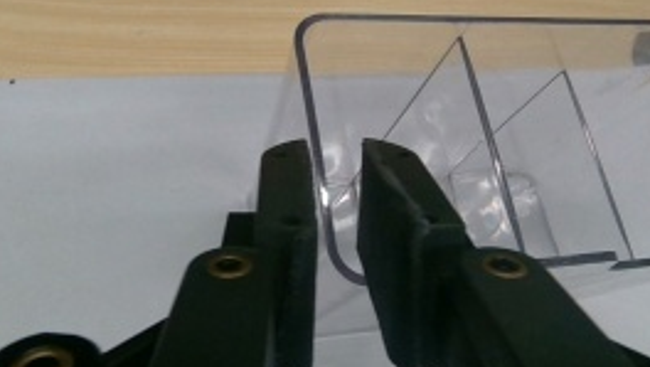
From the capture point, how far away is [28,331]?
0.556 feet

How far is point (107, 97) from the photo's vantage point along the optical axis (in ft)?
0.681

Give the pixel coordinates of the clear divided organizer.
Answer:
(565,146)

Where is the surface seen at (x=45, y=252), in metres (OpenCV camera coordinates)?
(-0.098, 0.024, 0.180)

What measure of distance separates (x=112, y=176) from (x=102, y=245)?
0.027 m

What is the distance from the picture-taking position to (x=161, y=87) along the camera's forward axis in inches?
8.46

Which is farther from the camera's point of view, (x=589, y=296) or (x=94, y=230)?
(x=589, y=296)

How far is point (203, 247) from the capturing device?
0.637 feet

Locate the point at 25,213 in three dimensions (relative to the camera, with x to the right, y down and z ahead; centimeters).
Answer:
(-10.7, 1.1, 18.4)

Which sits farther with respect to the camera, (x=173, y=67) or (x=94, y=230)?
(x=173, y=67)

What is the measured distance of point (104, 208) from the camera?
0.191 m

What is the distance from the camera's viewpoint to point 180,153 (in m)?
0.206

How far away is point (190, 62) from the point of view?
24.6cm

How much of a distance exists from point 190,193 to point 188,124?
0.030 meters

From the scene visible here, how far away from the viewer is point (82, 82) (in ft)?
0.680

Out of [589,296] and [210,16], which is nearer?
[589,296]

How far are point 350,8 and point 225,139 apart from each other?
0.114m

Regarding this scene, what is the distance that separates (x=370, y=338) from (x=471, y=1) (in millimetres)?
201
